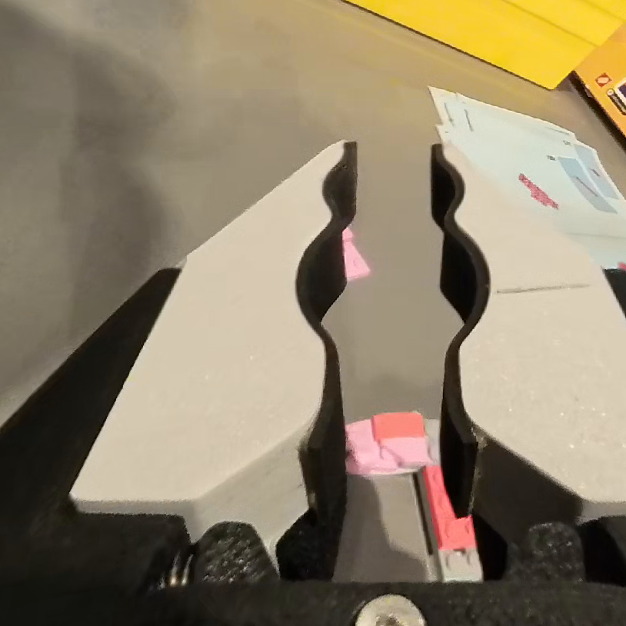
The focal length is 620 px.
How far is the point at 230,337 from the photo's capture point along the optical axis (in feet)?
0.286

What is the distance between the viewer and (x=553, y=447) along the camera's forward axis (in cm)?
7.0

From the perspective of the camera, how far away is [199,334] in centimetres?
8.8

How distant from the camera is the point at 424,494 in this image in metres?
0.217

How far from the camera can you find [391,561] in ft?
0.660

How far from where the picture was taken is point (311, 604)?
0.058m

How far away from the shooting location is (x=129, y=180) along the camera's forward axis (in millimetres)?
240
